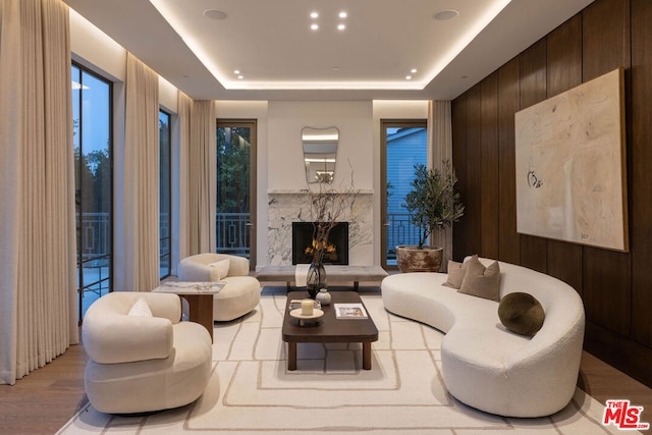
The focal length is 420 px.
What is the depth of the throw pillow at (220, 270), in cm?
476.2
